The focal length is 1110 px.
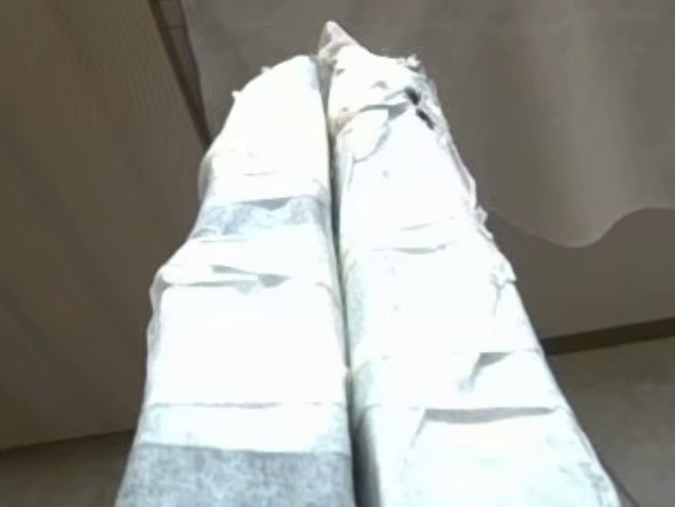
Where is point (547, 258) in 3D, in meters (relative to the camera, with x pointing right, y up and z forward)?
(0.111, -0.001, 0.611)

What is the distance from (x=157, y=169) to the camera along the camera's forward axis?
459mm

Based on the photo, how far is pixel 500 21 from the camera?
16.51 inches

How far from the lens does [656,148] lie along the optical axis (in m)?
0.50

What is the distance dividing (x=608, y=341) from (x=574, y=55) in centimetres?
34.1

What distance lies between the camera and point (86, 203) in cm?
47.6

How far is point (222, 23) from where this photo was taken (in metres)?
0.40

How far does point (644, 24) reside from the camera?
43.2 centimetres

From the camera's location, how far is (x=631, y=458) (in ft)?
2.35

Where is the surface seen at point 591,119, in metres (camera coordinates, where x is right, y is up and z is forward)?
(0.106, 0.057, 0.472)

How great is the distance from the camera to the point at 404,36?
425 mm

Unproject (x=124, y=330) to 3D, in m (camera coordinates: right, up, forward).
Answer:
(-0.115, -0.040, 0.589)

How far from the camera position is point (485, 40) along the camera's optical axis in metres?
0.43
